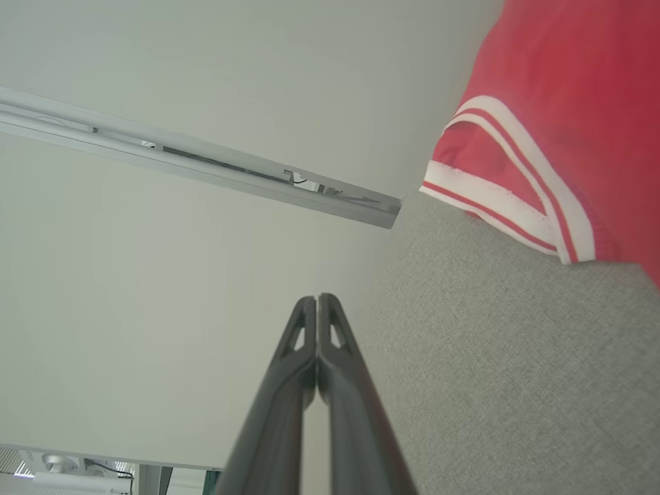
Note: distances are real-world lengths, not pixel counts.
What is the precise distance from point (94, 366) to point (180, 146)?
2.121 ft

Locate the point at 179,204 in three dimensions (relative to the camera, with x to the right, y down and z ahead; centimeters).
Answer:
(-31.6, -9.0, 70.3)

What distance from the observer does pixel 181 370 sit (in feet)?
2.87

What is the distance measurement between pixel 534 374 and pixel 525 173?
0.11 meters

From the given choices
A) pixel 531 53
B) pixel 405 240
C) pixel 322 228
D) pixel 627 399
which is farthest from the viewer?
pixel 322 228

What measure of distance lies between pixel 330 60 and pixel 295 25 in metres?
0.08

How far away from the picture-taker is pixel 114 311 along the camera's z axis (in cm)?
78.8

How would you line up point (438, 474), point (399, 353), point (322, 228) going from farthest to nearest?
point (322, 228) → point (399, 353) → point (438, 474)

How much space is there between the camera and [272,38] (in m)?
0.59

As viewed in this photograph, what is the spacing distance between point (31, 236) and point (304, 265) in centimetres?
60.2

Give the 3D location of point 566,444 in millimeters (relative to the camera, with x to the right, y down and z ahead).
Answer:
(117, 97, 161)

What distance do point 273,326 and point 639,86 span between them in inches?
31.61

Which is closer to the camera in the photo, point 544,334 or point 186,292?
point 544,334

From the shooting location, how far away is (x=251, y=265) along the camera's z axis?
0.77 metres

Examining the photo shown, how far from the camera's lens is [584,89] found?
141 mm

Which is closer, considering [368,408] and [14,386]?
[368,408]

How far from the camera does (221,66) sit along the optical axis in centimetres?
60.5

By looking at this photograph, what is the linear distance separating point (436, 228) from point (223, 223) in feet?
1.71

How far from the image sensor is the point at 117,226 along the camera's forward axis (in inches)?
27.86

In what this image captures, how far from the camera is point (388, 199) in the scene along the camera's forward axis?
745 mm

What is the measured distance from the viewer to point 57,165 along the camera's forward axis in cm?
64.6

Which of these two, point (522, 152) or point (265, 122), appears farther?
point (265, 122)

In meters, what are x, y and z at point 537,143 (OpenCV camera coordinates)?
(0.097, -0.049, 0.166)
